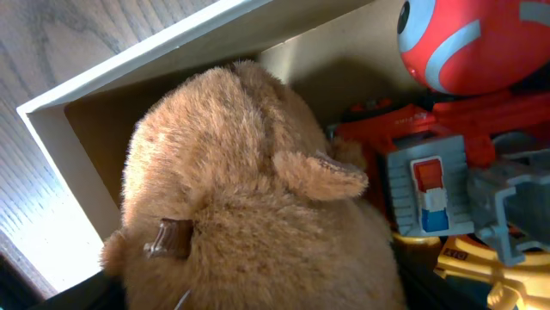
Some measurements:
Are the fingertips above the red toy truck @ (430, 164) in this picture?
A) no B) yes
A) no

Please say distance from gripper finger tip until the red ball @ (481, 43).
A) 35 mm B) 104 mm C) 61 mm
B) 104 mm

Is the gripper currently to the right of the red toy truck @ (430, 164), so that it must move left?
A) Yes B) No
B) No

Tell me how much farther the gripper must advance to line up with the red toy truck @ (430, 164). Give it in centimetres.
1.8 cm

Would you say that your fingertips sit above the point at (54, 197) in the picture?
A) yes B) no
B) no

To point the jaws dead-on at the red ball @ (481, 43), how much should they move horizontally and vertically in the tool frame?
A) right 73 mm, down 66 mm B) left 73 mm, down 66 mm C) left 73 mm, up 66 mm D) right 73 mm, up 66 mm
D) right 73 mm, up 66 mm

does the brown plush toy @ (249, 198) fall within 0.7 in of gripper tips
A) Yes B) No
B) No

